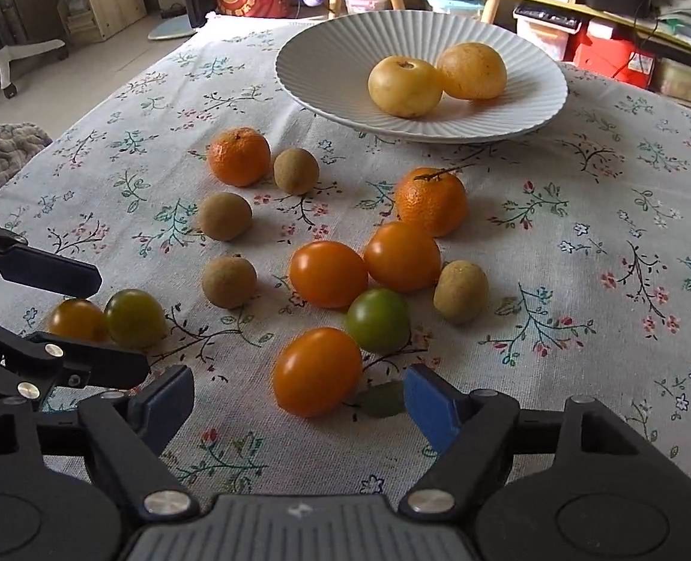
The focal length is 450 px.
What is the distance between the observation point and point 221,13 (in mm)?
1267

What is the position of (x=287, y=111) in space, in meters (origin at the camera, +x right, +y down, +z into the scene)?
(-0.040, -0.121, 0.303)

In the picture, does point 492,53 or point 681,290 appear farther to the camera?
point 492,53

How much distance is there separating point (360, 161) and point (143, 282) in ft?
0.488

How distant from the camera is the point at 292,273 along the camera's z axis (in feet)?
0.650

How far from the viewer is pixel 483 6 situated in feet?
3.279

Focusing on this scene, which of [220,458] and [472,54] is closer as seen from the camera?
[220,458]

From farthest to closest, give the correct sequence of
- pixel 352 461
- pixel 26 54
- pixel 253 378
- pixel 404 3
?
pixel 26 54 → pixel 404 3 → pixel 253 378 → pixel 352 461

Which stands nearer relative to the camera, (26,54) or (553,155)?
(553,155)

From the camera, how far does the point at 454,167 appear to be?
261 millimetres

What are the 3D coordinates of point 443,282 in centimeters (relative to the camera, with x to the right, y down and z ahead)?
(4.2, 0.1, 18.9)

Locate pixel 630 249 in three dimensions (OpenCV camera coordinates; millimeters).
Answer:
(159, -16, 212)

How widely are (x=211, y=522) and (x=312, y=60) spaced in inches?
12.60

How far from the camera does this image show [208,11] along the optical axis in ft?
4.059

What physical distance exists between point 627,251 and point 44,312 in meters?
0.320

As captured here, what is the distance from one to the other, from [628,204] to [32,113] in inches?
60.33

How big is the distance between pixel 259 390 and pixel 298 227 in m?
0.094

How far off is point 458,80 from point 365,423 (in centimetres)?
22.2

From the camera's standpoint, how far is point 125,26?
4.840 feet

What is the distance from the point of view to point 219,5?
48.47 inches

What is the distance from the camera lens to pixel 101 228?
0.804ft

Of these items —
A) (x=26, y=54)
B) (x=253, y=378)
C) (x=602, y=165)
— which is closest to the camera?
(x=253, y=378)

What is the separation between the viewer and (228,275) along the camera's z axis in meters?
0.194
